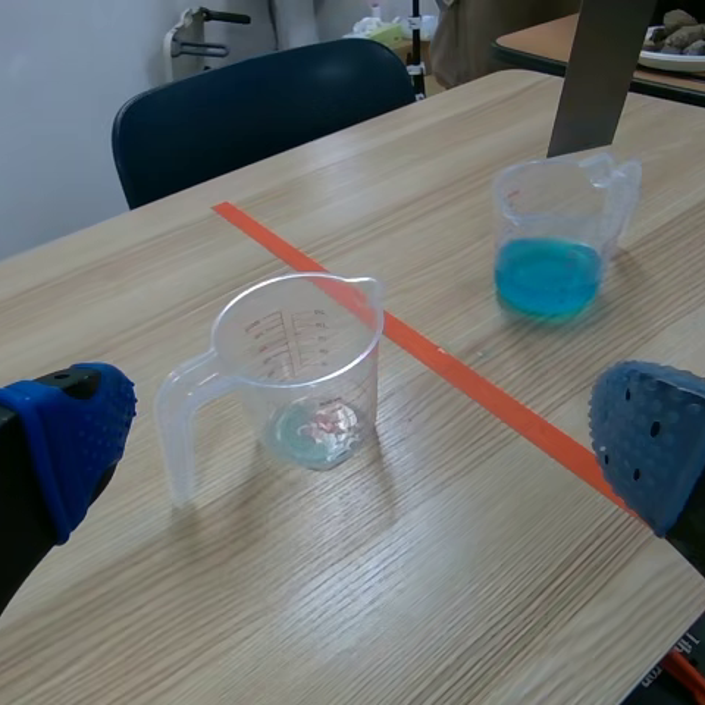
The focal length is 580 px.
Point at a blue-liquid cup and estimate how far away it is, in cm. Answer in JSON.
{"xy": [550, 265], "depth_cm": 39.4}
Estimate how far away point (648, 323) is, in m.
0.410
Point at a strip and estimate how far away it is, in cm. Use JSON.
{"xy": [464, 378], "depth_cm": 38.9}
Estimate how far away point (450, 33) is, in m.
1.289
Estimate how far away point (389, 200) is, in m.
0.590
